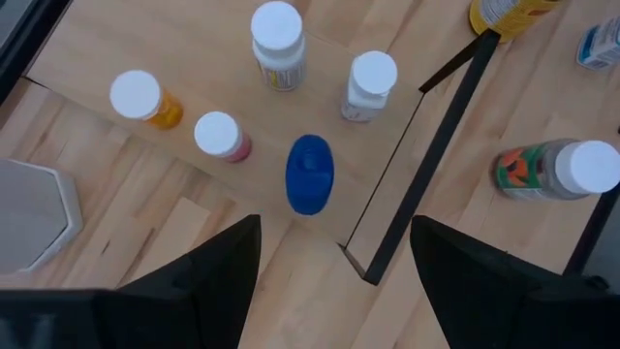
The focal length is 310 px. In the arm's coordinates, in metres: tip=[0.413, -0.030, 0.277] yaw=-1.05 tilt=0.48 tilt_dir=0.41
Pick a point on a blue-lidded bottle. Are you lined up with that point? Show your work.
Blue-lidded bottle: pixel (310, 174)
Going straight down, the gripper lands at: (311, 222)
Error right in the picture ≈ -0.004 m
Error up in the picture ≈ 0.041 m
Picture right, in the arm's axes = (cos(yaw), sin(yaw)) = (cos(-1.05), sin(-1.05)) = (0.498, -0.867)
Picture up, in the arm's axes = (-sin(yaw), cos(yaw)) = (0.867, 0.498)
Move = error right * picture right + error up * picture up = -0.004 * (0.498, -0.867) + 0.041 * (0.867, 0.498) = (0.034, 0.024) m
Goal = tip + move = (0.413, -0.030) + (0.034, 0.024) = (0.447, -0.006) m
Distance to move = sqrt(0.034^2 + 0.024^2) = 0.042 m
Lined up (within 0.02 m)? 0.042 >= 0.02, so no
